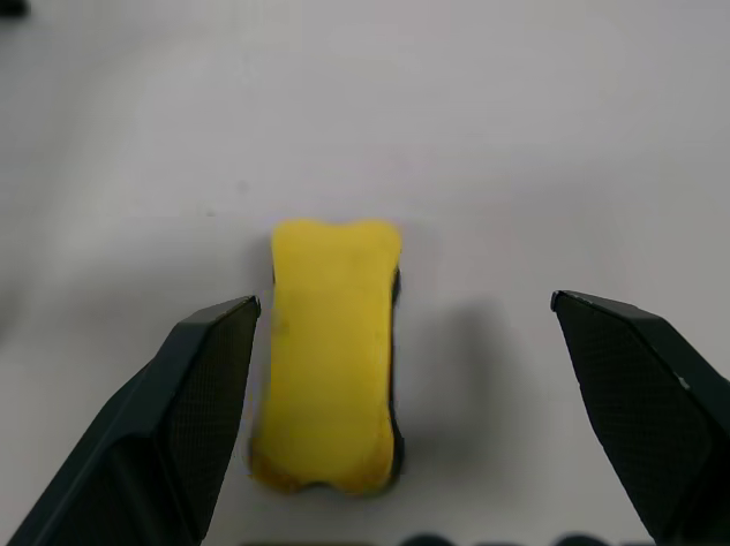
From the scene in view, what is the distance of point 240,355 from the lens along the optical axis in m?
0.090

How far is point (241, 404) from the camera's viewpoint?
0.090 m

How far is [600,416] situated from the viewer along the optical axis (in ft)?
0.283

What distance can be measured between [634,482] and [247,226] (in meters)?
0.123

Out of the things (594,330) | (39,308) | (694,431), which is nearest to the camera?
(694,431)

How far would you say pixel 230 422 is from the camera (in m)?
0.082

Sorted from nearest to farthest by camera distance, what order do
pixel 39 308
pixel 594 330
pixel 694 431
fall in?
pixel 694 431, pixel 594 330, pixel 39 308

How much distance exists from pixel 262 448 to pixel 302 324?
3.1cm

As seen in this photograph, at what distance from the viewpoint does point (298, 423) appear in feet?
0.351

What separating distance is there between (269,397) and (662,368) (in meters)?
0.081

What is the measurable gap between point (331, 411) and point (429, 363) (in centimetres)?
3.3

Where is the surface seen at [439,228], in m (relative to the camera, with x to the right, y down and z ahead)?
(0.024, -0.014, 0.146)

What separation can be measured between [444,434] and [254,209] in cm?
9.3

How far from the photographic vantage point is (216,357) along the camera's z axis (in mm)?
76

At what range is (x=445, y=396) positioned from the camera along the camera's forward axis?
0.122 m

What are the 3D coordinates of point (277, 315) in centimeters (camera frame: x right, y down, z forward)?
(-2.3, 1.1, 11.8)

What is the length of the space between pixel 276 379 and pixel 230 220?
63 millimetres

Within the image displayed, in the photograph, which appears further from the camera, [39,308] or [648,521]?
[39,308]

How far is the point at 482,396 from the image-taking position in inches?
4.80

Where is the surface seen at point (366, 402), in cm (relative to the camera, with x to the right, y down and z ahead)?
(0.0, 3.1, 10.9)

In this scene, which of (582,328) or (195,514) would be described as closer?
(195,514)

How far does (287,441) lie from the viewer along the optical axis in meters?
0.105

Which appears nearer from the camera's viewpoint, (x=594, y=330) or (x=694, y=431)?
(x=694, y=431)
